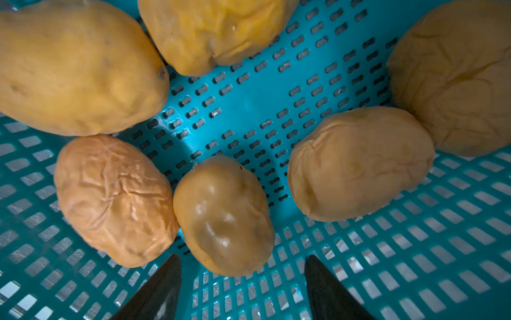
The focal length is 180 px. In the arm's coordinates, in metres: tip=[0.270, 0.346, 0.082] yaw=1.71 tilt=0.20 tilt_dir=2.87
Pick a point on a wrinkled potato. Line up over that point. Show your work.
Wrinkled potato: at (114, 192)
Going straight down, the gripper lands at: (245, 242)
Gap right in the picture ≈ -0.074 m
Gap up in the picture ≈ 0.030 m
Picture right, in the arm's axes = (cos(yaw), sin(yaw)) = (cos(1.71), sin(1.71)) = (-0.139, 0.990)
Picture up, in the arm's axes = (-sin(yaw), cos(yaw)) = (-0.990, -0.139)
Move = gap right × picture right + gap up × picture up = -0.074 × (-0.139, 0.990) + 0.030 × (-0.990, -0.139) = (-0.019, -0.077) m
New position = tip + move = (0.270, 0.346) + (-0.019, -0.077) = (0.251, 0.269) m
Distance to move = √((-0.019)² + (-0.077)²) = 0.079 m
Already lined up (within 0.02 m)? 0.079 ≥ 0.02, so no
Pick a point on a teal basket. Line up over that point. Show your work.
Teal basket: at (419, 259)
Going straight down, the gripper lands at: (245, 242)
Gap right in the picture ≈ 0.102 m
Gap up in the picture ≈ -0.005 m
Picture right, in the arm's axes = (cos(yaw), sin(yaw)) = (cos(1.71), sin(1.71)) = (-0.139, 0.990)
Picture up, in the arm's axes = (-sin(yaw), cos(yaw)) = (-0.990, -0.139)
Move = gap right × picture right + gap up × picture up = 0.102 × (-0.139, 0.990) + (-0.005) × (-0.990, -0.139) = (-0.009, 0.102) m
New position = tip + move = (0.270, 0.346) + (-0.009, 0.102) = (0.261, 0.448) m
Distance to move = √((-0.009)² + 0.102²) = 0.102 m
Already lined up (within 0.02 m)? 0.102 ≥ 0.02, so no
